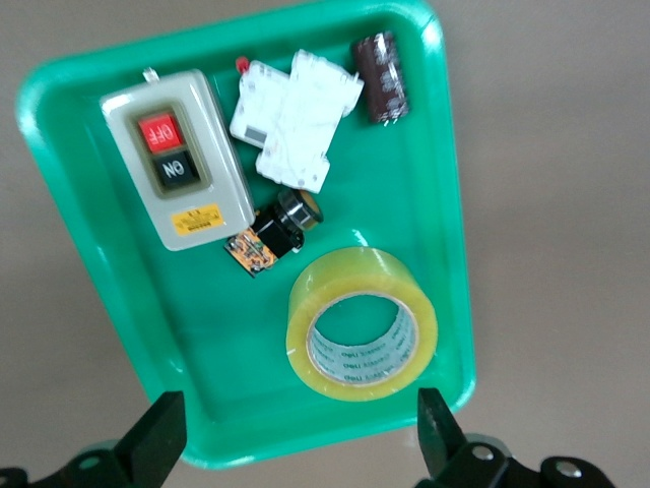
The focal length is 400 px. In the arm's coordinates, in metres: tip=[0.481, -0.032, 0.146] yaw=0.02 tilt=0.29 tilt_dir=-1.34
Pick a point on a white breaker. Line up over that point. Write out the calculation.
White breaker: pixel (294, 114)
Spot straight below the gripper: (301, 255)
Gap right in the image: about 0.000 m
Gap up in the image: about 0.106 m
Image right, in the arm's axes = (cos(yaw), sin(yaw)) = (cos(0.02), sin(0.02)) = (1.000, 0.020)
Image up, in the arm's axes = (-sin(yaw), cos(yaw)) = (-0.020, 1.000)
Move = gap right * image right + gap up * image up = 0.000 * (1.000, 0.020) + 0.106 * (-0.020, 1.000) = (-0.002, 0.106) m
Target = tip + move = (0.481, -0.032) + (-0.002, 0.106) = (0.479, 0.074) m
Distance to move = sqrt((-0.002)^2 + 0.106^2) = 0.106 m
Lined up before moving (within 0.02 m)? 0.106 >= 0.02, so no
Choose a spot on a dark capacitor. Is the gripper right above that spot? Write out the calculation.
Dark capacitor: pixel (381, 77)
Spot straight below the gripper: (301, 255)
Gap right in the image: about 0.055 m
Gap up in the image: about 0.126 m
Image right, in the arm's axes = (cos(yaw), sin(yaw)) = (cos(0.02), sin(0.02)) = (1.000, 0.020)
Image up, in the arm's axes = (-sin(yaw), cos(yaw)) = (-0.020, 1.000)
Move = gap right * image right + gap up * image up = 0.055 * (1.000, 0.020) + 0.126 * (-0.020, 1.000) = (0.052, 0.127) m
Target = tip + move = (0.481, -0.032) + (0.052, 0.127) = (0.533, 0.095) m
Distance to move = sqrt(0.052^2 + 0.127^2) = 0.137 m
Lined up (within 0.02 m)? 0.137 >= 0.02, so no
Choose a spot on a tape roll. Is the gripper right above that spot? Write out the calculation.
Tape roll: pixel (363, 323)
Spot straight below the gripper: (301, 255)
Gap right in the image: about 0.050 m
Gap up in the image: about -0.067 m
Image right, in the arm's axes = (cos(yaw), sin(yaw)) = (cos(0.02), sin(0.02)) = (1.000, 0.020)
Image up, in the arm's axes = (-sin(yaw), cos(yaw)) = (-0.020, 1.000)
Move = gap right * image right + gap up * image up = 0.050 * (1.000, 0.020) + (-0.067) * (-0.020, 1.000) = (0.051, -0.066) m
Target = tip + move = (0.481, -0.032) + (0.051, -0.066) = (0.532, -0.098) m
Distance to move = sqrt(0.051^2 + (-0.066)^2) = 0.083 m
Lined up (within 0.02 m)? 0.083 >= 0.02, so no
